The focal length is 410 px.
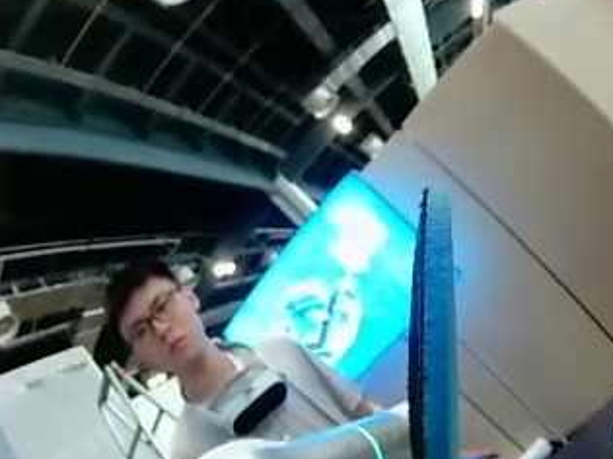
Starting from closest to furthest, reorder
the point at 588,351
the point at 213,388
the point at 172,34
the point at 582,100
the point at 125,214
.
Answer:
the point at 213,388 < the point at 582,100 < the point at 588,351 < the point at 172,34 < the point at 125,214

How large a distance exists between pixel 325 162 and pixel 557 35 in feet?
24.57

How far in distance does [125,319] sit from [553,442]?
83.03 inches

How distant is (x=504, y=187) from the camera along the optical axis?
168.1 centimetres

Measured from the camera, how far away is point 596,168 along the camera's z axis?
1363 mm

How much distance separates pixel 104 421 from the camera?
6.282 ft

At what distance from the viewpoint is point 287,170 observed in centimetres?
843.2

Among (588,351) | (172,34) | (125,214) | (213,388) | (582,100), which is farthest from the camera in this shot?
(125,214)

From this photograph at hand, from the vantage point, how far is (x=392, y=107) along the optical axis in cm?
853.8

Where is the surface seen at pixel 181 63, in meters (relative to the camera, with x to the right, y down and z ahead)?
(-2.139, -2.664, 5.989)

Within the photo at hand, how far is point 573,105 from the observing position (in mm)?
1347

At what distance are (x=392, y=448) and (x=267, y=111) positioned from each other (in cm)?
799.6

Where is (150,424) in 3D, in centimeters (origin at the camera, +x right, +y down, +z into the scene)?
(-85.2, 88.3, 180.8)

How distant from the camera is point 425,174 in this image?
1.88 m

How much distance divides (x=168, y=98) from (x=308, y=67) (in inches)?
103.16

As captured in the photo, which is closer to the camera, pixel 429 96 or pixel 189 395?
pixel 189 395

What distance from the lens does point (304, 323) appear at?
1.84 meters

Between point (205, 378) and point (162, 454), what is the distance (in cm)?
109.8

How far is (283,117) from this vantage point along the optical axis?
815.3 centimetres

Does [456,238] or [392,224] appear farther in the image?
[456,238]

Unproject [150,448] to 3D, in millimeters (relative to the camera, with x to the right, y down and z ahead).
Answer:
(-876, 1001, 1783)

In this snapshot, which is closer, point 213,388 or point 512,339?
point 213,388

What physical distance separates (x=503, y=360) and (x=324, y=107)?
6.71 metres
